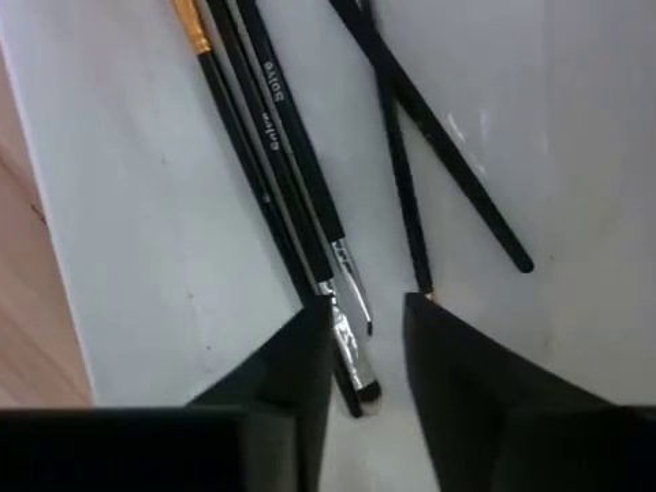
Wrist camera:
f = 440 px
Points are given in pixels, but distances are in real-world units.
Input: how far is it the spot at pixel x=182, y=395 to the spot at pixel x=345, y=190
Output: 10.3 centimetres
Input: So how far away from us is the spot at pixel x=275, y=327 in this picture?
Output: 16.5 centimetres
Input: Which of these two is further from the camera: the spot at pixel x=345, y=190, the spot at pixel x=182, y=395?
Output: the spot at pixel x=182, y=395
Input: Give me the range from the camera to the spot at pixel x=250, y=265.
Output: 16.1 centimetres
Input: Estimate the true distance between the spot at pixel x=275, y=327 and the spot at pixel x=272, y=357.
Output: 9.3 centimetres
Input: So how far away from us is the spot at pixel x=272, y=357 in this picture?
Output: 7.3 centimetres
